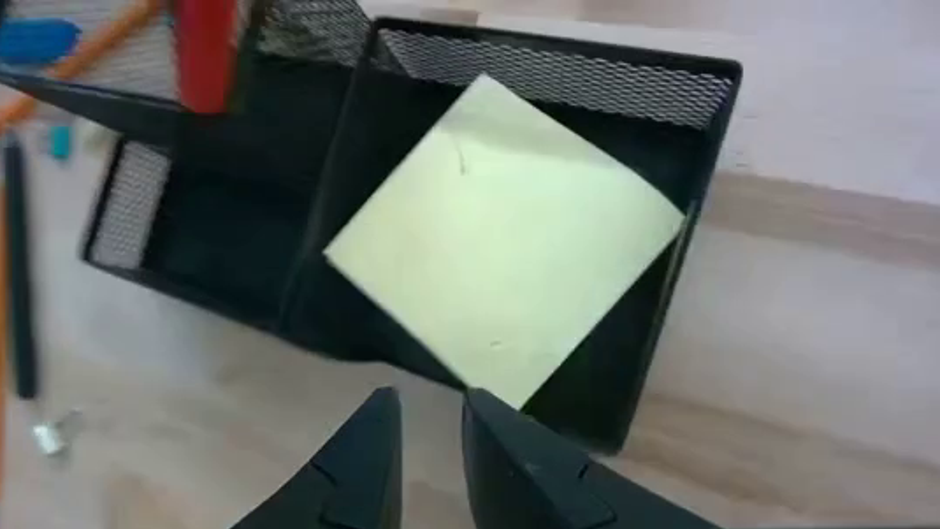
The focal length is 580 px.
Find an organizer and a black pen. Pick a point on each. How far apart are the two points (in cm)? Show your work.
Organizer: pixel (229, 195), depth: about 24.9 cm
Black pen: pixel (23, 340), depth: about 27.8 cm
Gap in the image plane: about 12.7 cm
Depth gap = 27.8 - 24.9 = 2.9 cm
Distance = sqrt(gap in the image plane^2 + depth gap^2) = sqrt(12.7^2 + 2.9^2) = 13.0 cm
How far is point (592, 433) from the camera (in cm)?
19.0
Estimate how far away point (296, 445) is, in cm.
22.9
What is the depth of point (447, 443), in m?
0.21
